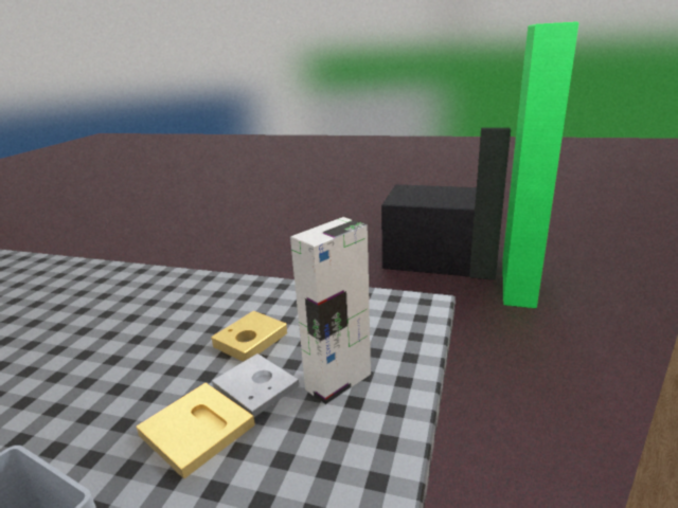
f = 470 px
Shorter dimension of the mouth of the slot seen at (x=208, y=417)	0.6 in
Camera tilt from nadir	65°
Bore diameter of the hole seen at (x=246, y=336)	1.0 in
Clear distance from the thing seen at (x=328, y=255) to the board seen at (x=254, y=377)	0.4 in
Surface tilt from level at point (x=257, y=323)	0°
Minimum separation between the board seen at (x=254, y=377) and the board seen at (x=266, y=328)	0.2 in
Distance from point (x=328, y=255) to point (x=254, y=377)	7.2 in
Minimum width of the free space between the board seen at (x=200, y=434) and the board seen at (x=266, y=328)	2.2 in
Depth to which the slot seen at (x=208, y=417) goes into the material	0.2 in
